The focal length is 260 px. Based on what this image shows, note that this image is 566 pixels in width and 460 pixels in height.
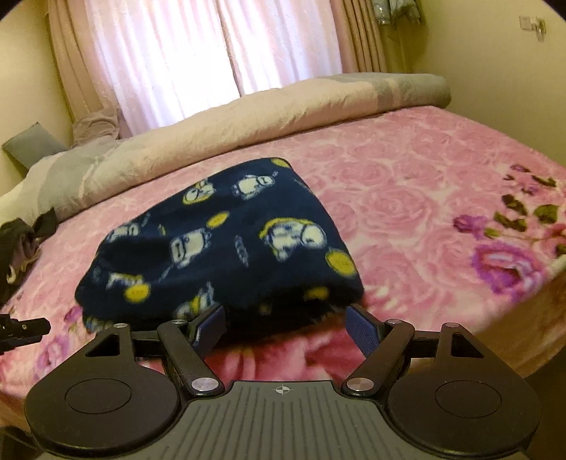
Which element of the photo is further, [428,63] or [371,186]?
[428,63]

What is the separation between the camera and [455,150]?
0.473 metres

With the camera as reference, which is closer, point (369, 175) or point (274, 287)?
point (274, 287)

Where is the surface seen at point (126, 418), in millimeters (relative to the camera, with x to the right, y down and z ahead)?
(-32, 37, 37)

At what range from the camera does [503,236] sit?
0.248 meters

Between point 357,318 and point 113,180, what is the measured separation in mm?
951

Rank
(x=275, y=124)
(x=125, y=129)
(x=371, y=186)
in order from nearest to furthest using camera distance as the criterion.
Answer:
(x=371, y=186)
(x=275, y=124)
(x=125, y=129)

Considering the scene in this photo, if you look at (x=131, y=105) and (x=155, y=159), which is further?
(x=131, y=105)

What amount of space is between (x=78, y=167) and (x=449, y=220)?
4.276 ft

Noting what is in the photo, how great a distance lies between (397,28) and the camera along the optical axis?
1594mm

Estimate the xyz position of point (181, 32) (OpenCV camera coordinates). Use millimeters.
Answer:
(-758, -1577, 1413)

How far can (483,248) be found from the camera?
0.804 ft

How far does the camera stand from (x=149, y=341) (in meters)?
0.076

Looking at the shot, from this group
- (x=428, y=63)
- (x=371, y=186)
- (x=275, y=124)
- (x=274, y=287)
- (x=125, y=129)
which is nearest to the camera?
(x=274, y=287)

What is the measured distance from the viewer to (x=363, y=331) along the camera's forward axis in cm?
10.0

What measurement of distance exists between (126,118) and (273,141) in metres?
1.700

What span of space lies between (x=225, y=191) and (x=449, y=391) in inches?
12.53

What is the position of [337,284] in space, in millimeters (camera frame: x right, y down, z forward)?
(44, 35, 200)

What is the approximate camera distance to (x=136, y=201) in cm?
68.1

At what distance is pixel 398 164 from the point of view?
47.3cm

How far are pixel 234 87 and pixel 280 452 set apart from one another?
2177 millimetres

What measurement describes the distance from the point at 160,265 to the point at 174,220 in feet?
0.252

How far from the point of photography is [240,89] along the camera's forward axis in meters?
1.816
